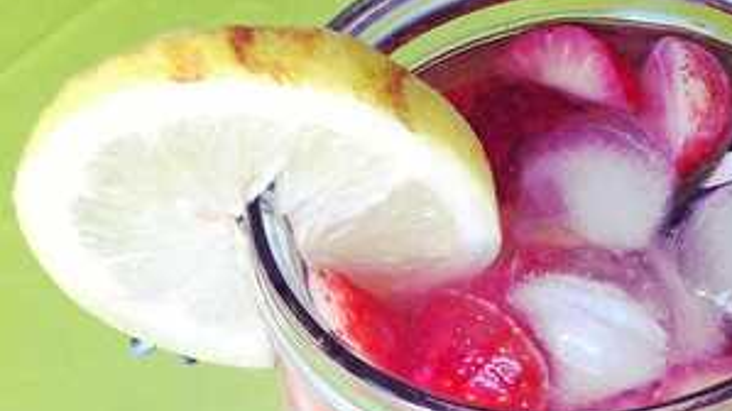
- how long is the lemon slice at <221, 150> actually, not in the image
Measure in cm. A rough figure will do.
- 7 cm.
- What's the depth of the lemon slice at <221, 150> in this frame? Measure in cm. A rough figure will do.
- 37 cm.
